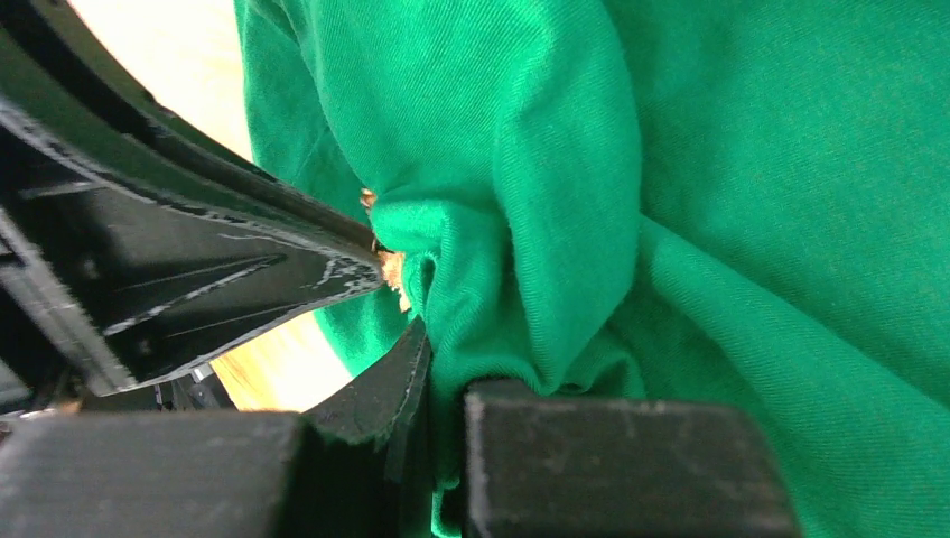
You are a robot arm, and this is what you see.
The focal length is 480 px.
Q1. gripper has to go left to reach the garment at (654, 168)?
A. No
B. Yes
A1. A

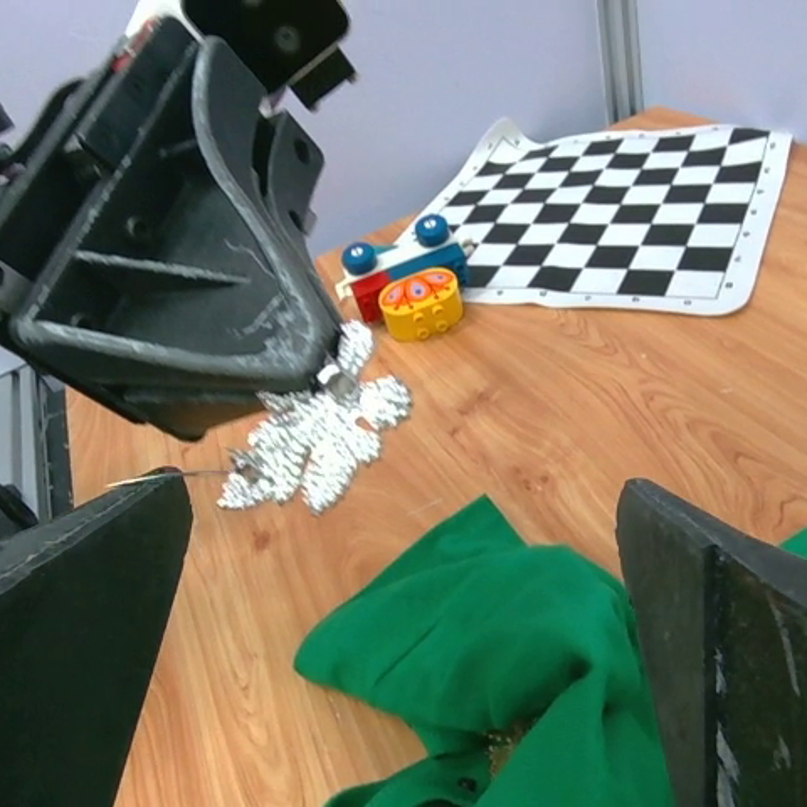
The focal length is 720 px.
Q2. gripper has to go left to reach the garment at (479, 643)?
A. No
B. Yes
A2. A

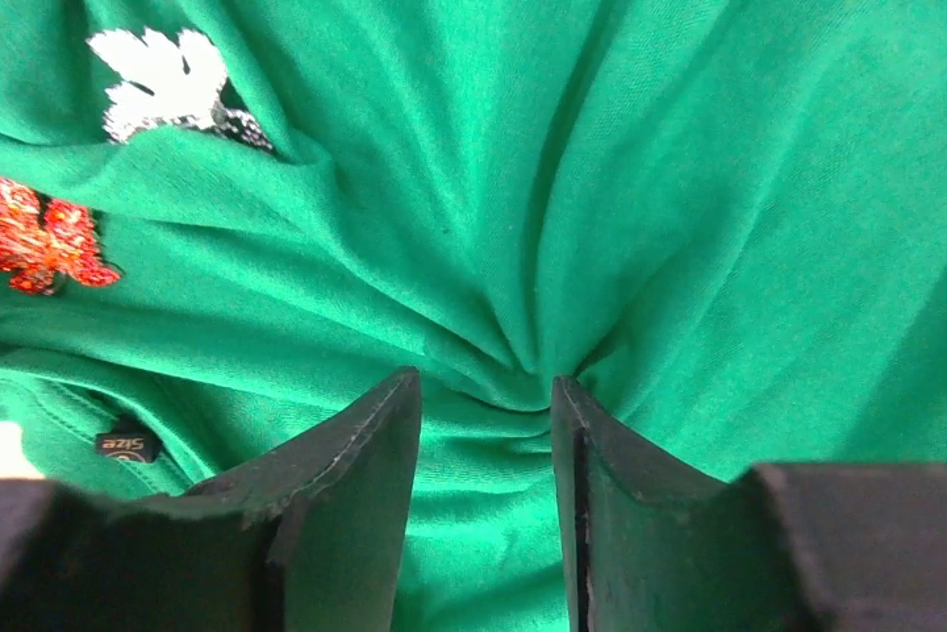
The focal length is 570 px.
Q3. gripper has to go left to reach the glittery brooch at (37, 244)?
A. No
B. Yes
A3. B

